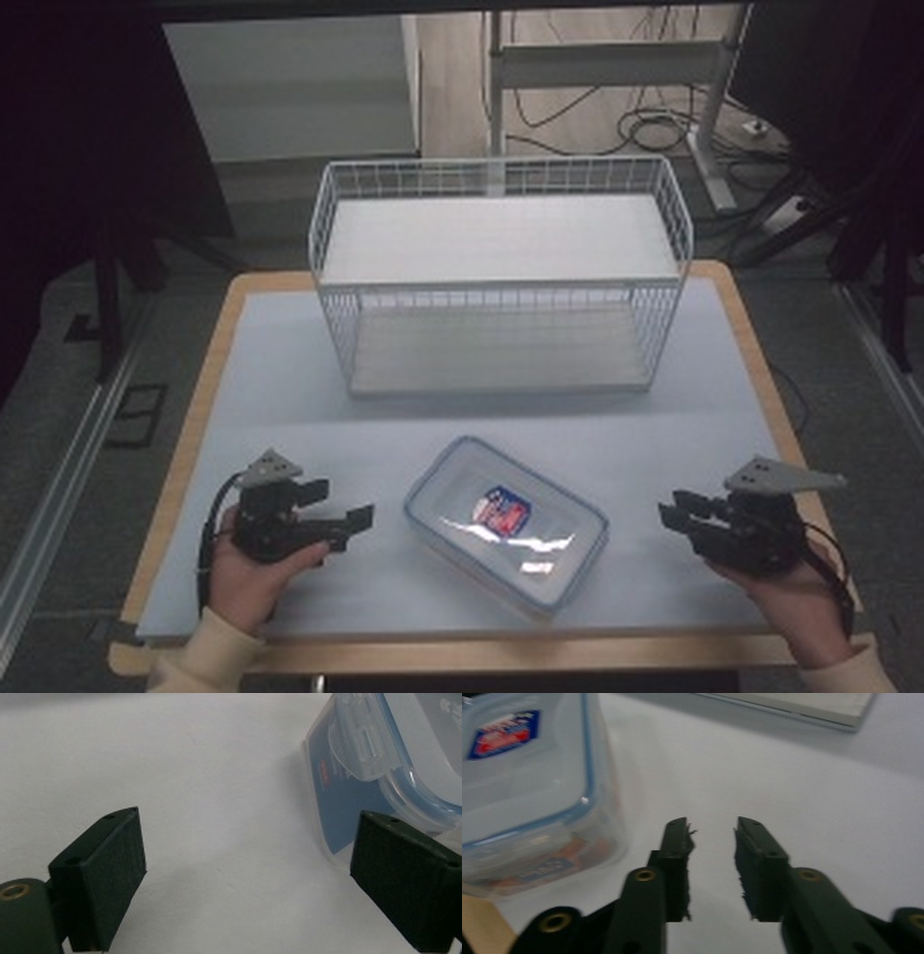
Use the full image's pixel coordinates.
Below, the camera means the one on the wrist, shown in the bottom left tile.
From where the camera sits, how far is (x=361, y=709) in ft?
0.457

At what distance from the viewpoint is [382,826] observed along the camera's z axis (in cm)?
9.2

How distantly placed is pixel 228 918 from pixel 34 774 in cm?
11.3

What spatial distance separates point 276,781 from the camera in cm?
19.1

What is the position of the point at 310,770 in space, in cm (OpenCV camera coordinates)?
(5.5, -3.7, 20.4)

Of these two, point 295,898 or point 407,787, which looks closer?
point 407,787

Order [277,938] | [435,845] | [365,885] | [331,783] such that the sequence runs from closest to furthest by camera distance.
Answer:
[435,845] < [365,885] < [277,938] < [331,783]

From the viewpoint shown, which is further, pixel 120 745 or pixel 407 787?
pixel 120 745

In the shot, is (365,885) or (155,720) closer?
(365,885)

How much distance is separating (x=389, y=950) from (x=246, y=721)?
0.557 feet

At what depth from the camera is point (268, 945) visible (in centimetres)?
12.9

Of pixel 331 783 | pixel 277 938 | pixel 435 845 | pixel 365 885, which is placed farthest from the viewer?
pixel 331 783

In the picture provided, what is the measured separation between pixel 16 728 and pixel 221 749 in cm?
11.1

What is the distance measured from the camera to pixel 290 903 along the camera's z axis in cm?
14.4

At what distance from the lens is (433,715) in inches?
5.82

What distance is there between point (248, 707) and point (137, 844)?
16.5 centimetres

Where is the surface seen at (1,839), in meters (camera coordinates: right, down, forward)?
(-0.092, 0.006, 0.115)

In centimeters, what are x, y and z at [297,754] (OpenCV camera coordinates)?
(4.8, -5.0, 21.3)

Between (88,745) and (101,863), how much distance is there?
10.6 centimetres

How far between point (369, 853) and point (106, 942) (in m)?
0.085

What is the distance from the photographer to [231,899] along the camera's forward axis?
13.5cm

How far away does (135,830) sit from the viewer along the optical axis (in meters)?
0.096

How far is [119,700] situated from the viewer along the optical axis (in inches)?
7.21
